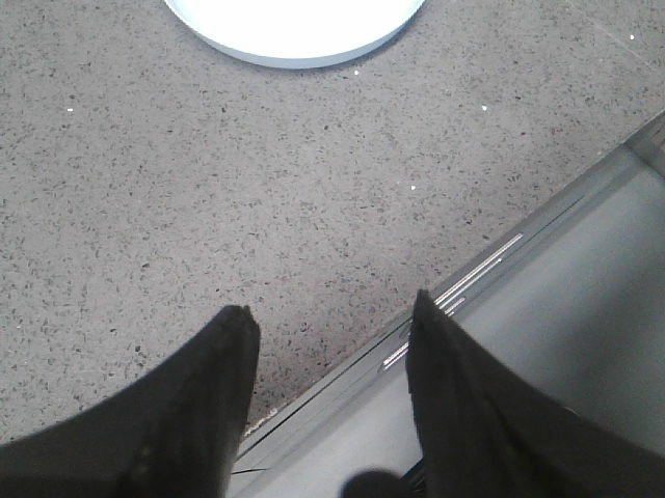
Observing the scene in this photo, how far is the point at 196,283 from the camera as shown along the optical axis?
0.26 meters

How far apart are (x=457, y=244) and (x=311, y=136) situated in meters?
0.10

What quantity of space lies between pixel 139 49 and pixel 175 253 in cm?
14.3

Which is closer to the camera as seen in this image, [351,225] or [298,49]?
[351,225]

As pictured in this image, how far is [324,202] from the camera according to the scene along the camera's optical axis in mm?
279

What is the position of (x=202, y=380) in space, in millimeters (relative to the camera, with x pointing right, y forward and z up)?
(-22, 88, -26)

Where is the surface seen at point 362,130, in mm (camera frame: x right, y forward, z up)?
(17, 300, 56)

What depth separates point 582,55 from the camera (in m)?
0.33

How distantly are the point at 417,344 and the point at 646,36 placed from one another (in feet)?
1.06

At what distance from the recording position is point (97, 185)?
281 millimetres

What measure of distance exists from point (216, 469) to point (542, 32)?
33.5cm

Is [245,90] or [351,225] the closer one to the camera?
[351,225]

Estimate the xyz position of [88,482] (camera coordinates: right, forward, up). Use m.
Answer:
(-0.027, 0.057, -0.028)

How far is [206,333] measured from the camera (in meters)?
0.10

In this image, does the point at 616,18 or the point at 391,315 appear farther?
the point at 616,18

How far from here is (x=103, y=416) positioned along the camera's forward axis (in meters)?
0.07

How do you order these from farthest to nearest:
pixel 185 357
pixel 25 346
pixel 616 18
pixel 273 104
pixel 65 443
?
pixel 616 18
pixel 273 104
pixel 25 346
pixel 185 357
pixel 65 443

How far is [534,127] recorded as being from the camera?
0.30 metres

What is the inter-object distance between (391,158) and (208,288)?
124mm

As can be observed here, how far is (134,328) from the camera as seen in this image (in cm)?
24.8

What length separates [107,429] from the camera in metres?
0.07

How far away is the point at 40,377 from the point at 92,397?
28 mm

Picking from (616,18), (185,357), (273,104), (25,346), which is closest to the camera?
(185,357)
